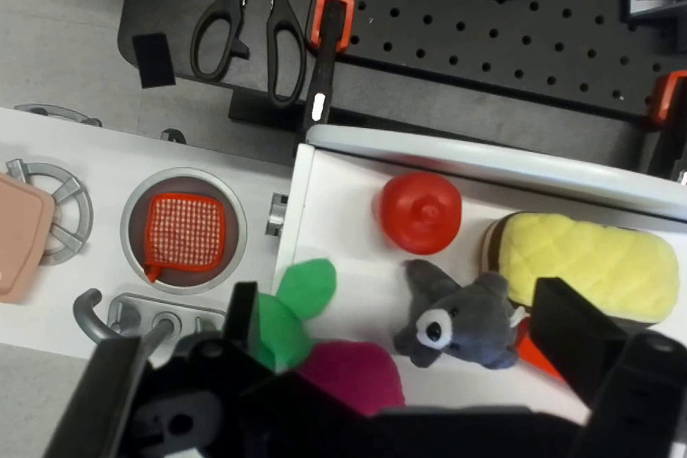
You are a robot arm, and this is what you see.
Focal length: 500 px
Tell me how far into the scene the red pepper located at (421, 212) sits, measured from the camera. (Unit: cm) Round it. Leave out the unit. 23
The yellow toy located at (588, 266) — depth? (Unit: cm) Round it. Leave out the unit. 23
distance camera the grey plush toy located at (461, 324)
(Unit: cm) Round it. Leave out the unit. 23
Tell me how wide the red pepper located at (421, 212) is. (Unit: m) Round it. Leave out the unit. 0.04
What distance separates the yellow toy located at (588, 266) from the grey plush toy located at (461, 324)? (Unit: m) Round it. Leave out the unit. 0.06
